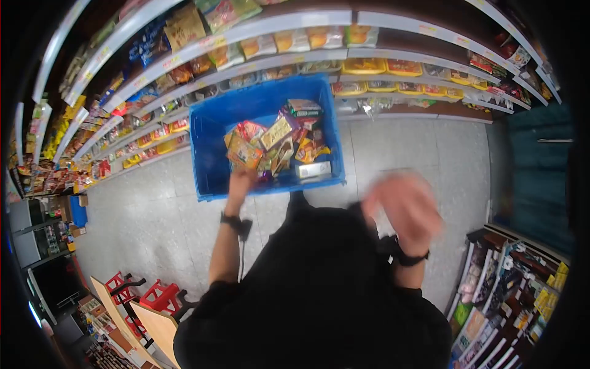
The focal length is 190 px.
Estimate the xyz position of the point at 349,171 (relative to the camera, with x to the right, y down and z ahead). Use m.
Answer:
(0.424, -0.134, 1.377)

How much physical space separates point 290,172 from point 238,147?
0.920ft

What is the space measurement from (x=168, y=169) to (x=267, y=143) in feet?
3.945

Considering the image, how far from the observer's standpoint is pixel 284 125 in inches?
29.61

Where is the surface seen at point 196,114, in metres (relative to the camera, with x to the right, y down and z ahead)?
(-0.419, -0.324, 0.696)

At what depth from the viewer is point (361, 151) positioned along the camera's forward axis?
4.371 ft

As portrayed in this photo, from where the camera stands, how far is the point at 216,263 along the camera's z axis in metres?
0.412

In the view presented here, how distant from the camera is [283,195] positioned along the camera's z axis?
1.477m

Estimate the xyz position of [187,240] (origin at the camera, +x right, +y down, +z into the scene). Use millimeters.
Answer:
(-1016, 497, 1571)

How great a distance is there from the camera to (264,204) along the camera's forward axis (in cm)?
147.2

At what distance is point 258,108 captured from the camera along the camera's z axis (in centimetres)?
79.3

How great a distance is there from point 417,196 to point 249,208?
1.407 meters

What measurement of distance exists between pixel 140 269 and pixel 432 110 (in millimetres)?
4326

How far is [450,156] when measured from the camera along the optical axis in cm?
128.4

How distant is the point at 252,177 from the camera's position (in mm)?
552

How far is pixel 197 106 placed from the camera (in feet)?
2.201
